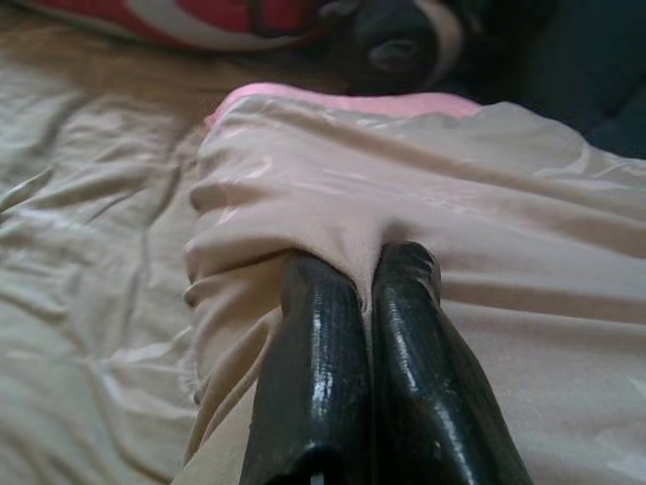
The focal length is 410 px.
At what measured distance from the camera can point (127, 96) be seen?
56.6 cm

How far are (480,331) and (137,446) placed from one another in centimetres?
29.9

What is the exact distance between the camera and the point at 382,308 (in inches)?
2.65

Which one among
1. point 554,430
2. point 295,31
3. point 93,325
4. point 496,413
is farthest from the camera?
point 295,31

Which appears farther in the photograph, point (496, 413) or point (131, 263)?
point (131, 263)

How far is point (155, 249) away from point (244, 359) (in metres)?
0.344

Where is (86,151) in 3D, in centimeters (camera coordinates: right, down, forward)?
(-29.1, -11.0, 48.7)

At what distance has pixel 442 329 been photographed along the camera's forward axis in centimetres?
6.2

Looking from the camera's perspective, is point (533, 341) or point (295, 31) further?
point (295, 31)

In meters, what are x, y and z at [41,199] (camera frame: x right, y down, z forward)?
(-0.300, -0.045, 0.423)

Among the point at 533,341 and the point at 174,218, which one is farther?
the point at 174,218

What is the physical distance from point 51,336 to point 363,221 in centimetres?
35.0

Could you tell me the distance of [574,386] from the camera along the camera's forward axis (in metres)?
0.102

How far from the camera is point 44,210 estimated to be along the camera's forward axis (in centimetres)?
41.5

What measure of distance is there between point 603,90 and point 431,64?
0.224 meters

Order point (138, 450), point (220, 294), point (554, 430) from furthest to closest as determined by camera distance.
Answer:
point (138, 450) > point (220, 294) > point (554, 430)

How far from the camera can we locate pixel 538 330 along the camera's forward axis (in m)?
0.113

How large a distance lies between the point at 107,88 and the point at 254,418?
2.086 feet

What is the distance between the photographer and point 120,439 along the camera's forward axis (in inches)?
11.93

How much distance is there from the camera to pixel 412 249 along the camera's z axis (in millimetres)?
83

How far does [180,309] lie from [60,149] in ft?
0.894

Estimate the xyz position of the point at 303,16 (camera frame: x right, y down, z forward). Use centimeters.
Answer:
(-3.3, -33.9, 60.2)

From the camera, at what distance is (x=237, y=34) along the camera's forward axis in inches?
23.78
